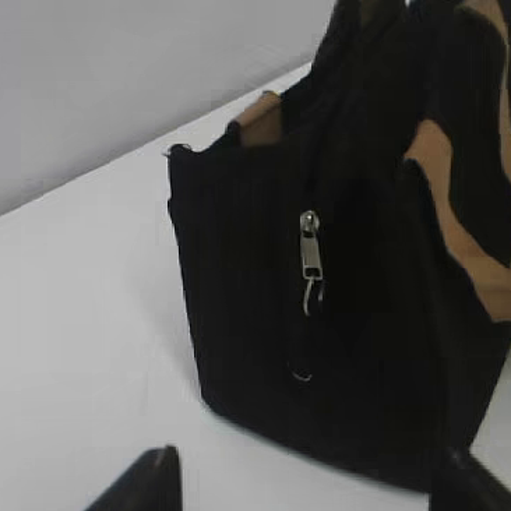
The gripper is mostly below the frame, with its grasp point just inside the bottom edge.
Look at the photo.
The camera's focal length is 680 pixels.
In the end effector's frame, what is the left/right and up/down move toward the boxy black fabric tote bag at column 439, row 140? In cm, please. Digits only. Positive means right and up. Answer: 5.4, 4.2
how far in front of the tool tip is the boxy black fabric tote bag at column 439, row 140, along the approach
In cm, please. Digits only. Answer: 17.5
